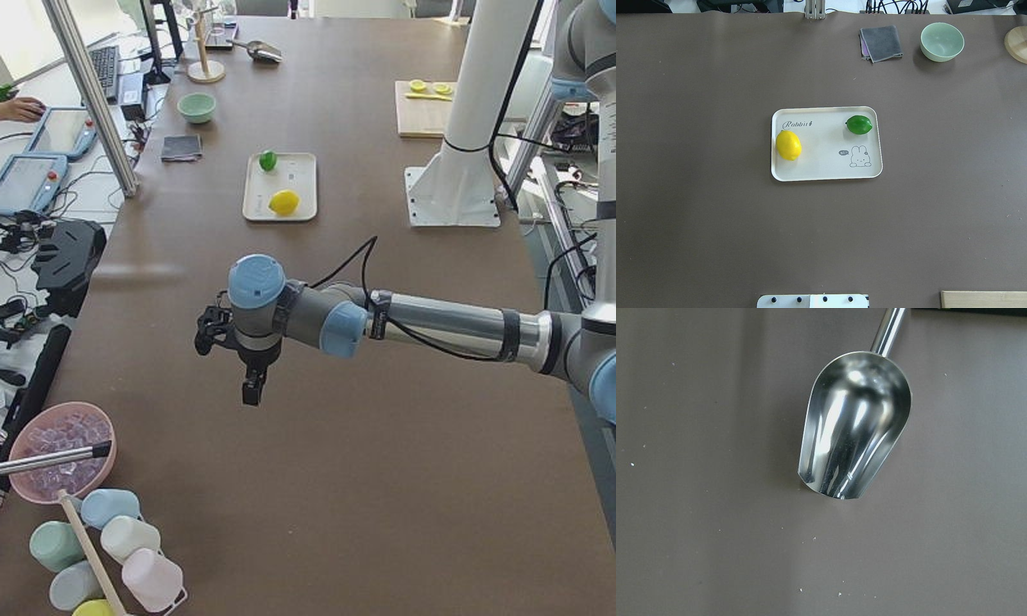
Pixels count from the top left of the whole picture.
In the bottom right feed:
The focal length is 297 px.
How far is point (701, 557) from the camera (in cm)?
31.8
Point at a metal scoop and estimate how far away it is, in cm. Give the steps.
Position in the image: (853, 430)
Edges: (811, 392), (910, 410)
Apparent span = √((910 - 811)² + (410 - 392)²) = 101 px
True span ≈ 9.8 cm
Distance = focal length · true span / apparent span = 297 · 9.8 / 101 = 28.8 cm
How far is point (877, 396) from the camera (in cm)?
30.2
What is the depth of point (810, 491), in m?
0.323
